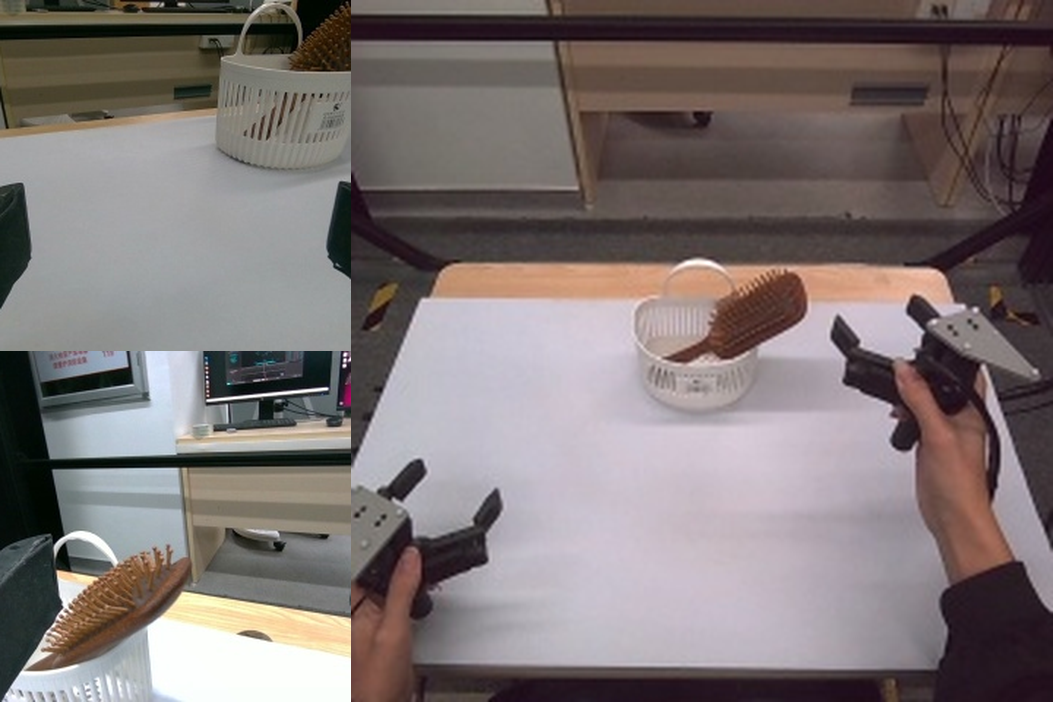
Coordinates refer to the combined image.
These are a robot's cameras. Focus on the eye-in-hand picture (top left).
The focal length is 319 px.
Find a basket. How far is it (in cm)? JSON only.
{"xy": [291, 110], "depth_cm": 30.1}
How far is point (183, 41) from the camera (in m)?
1.493
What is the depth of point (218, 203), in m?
0.279
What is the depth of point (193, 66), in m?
1.573
